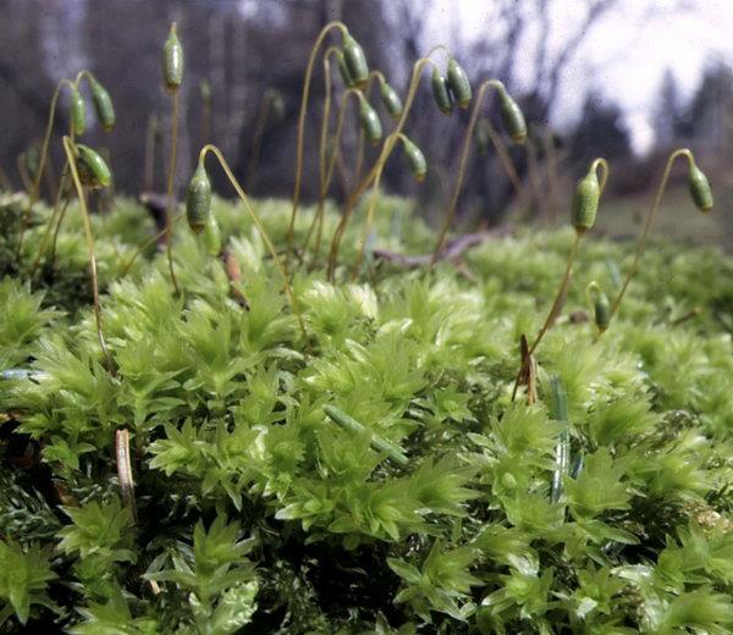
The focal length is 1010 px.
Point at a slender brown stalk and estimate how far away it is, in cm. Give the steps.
Location: (302, 128)
Edge pixels: (285, 265), (329, 23)
Size in pixels = sqrt((329 - 285)^2 + (265 - 23)^2) = 246 px
Actual size: about 1.5 cm
Depth = focal length * actual size / size in pixels = 1010 * 1.5 / 246 = 6.2 cm
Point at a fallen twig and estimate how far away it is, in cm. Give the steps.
Location: (446, 250)
Edge pixels: (374, 257), (513, 231)
Size in pixels = sqrt((513 - 374)^2 + (257 - 231)^2) = 141 px
Actual size: about 1.3 cm
Depth = focal length * actual size / size in pixels = 1010 * 1.3 / 141 = 9.3 cm
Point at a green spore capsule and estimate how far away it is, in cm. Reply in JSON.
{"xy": [198, 200], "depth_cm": 4.9}
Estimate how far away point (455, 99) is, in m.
0.058
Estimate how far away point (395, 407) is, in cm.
5.0
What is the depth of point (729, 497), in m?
0.050
